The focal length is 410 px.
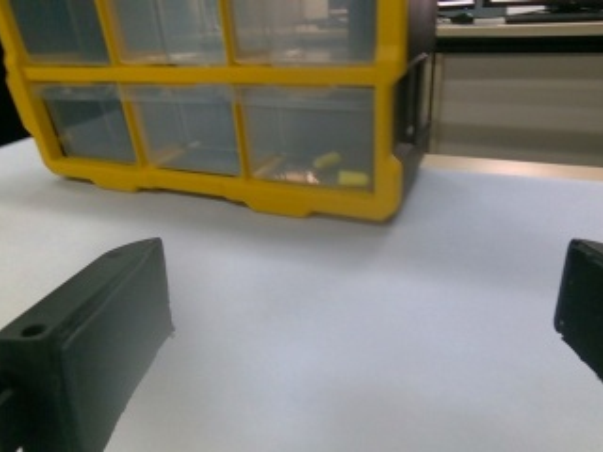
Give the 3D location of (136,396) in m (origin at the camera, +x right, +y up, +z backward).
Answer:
(-0.078, -0.081, -0.198)

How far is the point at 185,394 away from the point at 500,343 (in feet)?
0.516

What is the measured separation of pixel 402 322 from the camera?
0.223 metres

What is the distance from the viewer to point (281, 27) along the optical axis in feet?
0.972

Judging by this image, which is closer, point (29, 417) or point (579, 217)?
point (29, 417)

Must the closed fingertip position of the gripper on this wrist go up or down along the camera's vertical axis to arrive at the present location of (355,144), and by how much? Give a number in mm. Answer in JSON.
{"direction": "up", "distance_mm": 68}

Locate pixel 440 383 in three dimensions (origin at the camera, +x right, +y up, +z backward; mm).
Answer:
(65, -73, -187)

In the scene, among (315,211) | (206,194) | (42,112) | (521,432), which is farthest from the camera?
(42,112)

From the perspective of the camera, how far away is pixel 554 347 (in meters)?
0.197

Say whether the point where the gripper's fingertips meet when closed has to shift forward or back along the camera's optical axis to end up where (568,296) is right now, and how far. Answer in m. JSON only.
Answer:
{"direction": "back", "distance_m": 0.025}

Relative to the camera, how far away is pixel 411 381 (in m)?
0.189

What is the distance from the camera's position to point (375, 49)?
27.0cm

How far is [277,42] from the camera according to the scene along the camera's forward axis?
11.85 inches

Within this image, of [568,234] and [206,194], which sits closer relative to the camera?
[568,234]

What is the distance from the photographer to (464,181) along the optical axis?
0.377 m

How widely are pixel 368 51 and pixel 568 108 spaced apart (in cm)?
126.0

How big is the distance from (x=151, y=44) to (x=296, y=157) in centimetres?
15.3

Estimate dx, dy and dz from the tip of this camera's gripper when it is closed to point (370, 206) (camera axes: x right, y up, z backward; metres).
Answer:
(0.038, 0.021, -0.199)

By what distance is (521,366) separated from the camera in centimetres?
18.9

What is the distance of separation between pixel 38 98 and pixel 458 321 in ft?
1.480

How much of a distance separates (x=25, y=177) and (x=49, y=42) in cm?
16.7

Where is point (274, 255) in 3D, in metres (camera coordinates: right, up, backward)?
(-0.019, -0.021, -0.296)

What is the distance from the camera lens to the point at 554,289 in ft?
0.769

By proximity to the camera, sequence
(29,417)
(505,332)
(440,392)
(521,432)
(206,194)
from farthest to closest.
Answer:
(206,194) → (505,332) → (440,392) → (521,432) → (29,417)

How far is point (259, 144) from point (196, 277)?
4.96 inches

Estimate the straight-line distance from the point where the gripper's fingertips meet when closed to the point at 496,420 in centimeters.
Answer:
11.6

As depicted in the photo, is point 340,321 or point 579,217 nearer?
point 340,321
